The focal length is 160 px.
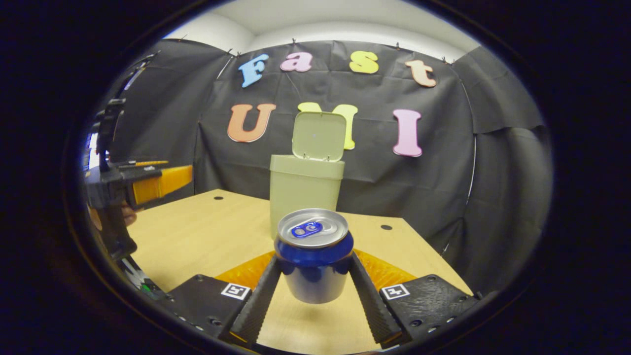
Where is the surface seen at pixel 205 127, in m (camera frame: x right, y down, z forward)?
(-0.785, -0.437, 0.832)

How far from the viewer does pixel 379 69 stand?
0.689 m

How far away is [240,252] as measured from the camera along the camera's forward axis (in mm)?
371

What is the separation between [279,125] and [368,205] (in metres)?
0.724

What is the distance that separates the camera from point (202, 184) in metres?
0.925

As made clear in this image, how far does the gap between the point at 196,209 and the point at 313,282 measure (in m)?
0.729

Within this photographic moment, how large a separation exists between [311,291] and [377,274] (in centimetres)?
5.8

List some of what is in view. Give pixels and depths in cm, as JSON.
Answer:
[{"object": "green desktop bin", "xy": [304, 194], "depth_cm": 40.7}, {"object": "wooden table", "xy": [207, 236], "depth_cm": 39.8}, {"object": "blue pop can", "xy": [314, 254], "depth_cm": 9.2}]

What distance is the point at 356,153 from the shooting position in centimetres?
81.1

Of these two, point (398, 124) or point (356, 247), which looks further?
point (398, 124)

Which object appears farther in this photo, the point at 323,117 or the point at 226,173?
the point at 226,173

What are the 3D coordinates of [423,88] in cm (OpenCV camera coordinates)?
(63.9, -65.2, 62.3)

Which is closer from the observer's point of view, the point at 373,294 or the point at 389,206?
the point at 373,294

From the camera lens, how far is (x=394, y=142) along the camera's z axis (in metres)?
0.737

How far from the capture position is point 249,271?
0.291 feet

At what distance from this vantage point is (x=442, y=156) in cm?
66.1

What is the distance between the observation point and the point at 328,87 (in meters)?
0.790

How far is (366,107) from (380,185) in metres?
0.500
